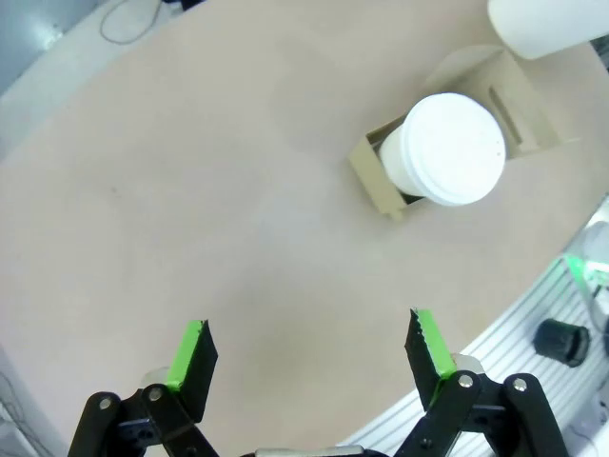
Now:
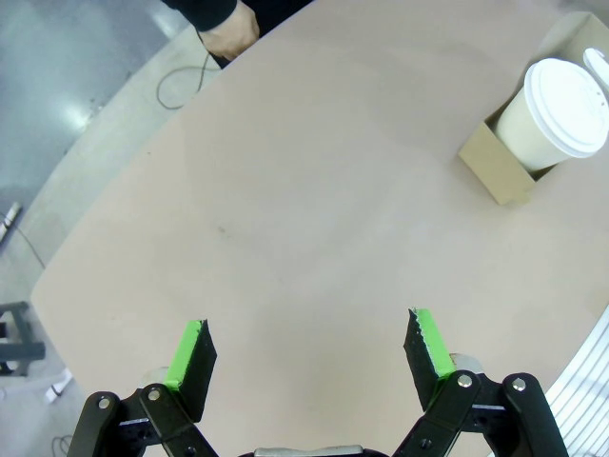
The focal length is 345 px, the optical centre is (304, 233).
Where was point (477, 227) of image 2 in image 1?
[352, 233]
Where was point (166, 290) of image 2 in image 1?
[62, 240]
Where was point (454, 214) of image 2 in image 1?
[331, 217]
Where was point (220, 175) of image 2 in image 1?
[123, 140]
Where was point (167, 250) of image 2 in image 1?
[68, 203]
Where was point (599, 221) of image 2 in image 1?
[490, 253]
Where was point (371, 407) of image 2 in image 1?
[223, 379]
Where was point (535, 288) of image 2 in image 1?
[401, 304]
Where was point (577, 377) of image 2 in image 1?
hidden
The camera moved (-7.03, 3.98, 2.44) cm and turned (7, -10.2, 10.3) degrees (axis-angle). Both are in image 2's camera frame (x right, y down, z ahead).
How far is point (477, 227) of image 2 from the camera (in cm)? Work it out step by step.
Match in image 1: (352, 233)
Lens distortion: too large to triangulate
Estimated depth ≈ 37.2 cm
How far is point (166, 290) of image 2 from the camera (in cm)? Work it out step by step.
Match in image 1: (62, 240)
Lens distortion: too large to triangulate
Estimated depth ≈ 40.6 cm
